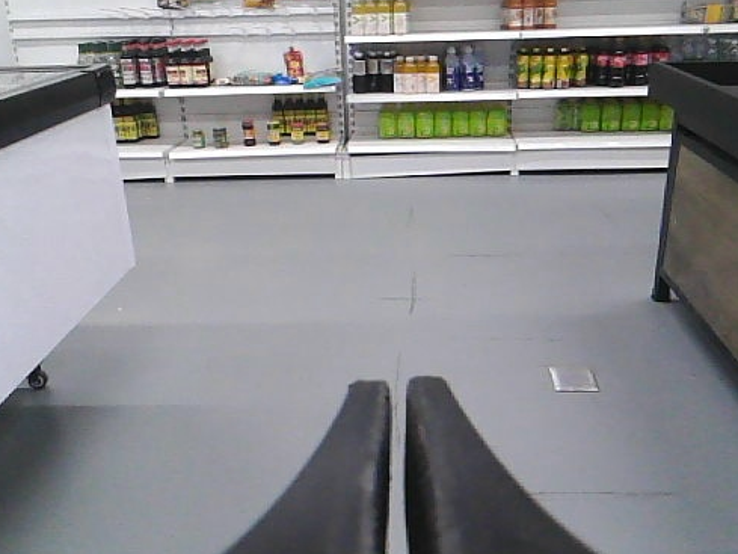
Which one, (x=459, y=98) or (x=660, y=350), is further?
(x=459, y=98)

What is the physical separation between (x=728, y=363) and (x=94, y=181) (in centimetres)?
168.4

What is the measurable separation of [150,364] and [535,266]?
136.6cm

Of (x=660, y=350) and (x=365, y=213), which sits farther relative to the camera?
(x=365, y=213)

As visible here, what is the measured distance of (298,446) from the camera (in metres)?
1.746

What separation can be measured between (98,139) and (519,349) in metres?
1.242

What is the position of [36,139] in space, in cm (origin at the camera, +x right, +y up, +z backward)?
(-64.2, 26.7, -146.6)

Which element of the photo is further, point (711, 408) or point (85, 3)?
point (85, 3)

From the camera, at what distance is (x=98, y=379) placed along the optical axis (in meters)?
2.080

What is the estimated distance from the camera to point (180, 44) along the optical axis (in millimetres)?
3959

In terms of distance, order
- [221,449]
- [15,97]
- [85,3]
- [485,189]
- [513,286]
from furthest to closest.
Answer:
[85,3], [485,189], [513,286], [221,449], [15,97]

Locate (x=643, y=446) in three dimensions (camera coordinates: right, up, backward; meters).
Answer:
(0.621, -0.383, -1.698)

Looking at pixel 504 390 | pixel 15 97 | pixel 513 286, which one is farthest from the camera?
pixel 513 286

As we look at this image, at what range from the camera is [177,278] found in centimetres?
272.2

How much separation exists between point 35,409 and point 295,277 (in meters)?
1.001

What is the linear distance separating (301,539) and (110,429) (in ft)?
6.273

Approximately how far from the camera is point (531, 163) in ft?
12.505

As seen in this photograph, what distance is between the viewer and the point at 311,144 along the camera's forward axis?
3.965 m

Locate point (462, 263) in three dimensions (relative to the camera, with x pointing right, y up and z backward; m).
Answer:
(0.345, 0.050, -2.752)

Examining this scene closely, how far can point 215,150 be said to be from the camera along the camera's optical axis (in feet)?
12.986

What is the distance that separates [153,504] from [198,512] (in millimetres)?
104

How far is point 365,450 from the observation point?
3.67 inches

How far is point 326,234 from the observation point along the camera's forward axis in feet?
10.196
